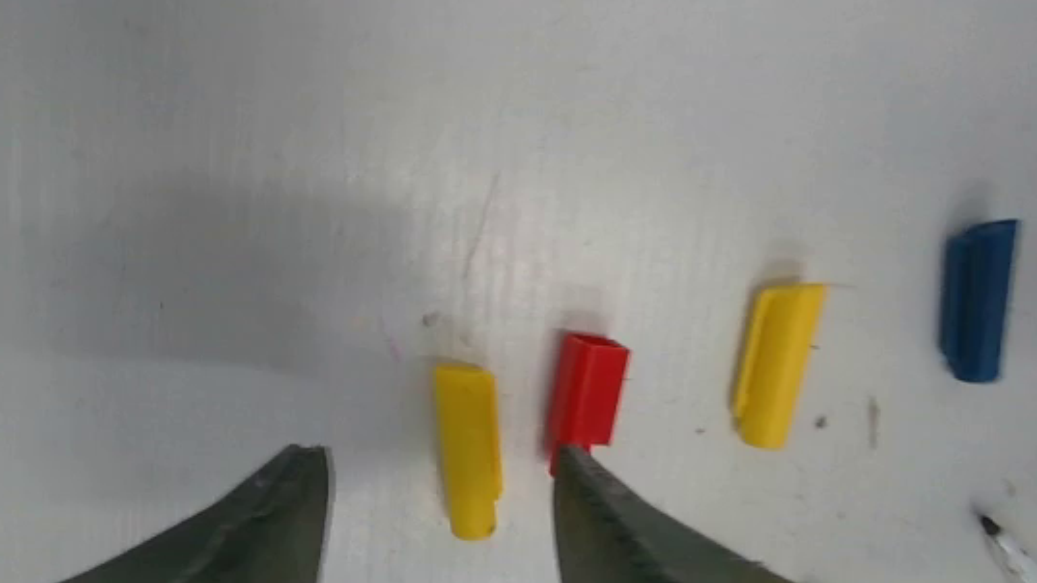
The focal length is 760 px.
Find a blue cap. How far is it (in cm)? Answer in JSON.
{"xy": [980, 302], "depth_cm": 19.0}
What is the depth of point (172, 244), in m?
0.154
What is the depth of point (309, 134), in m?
0.154
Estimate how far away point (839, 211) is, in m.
0.184
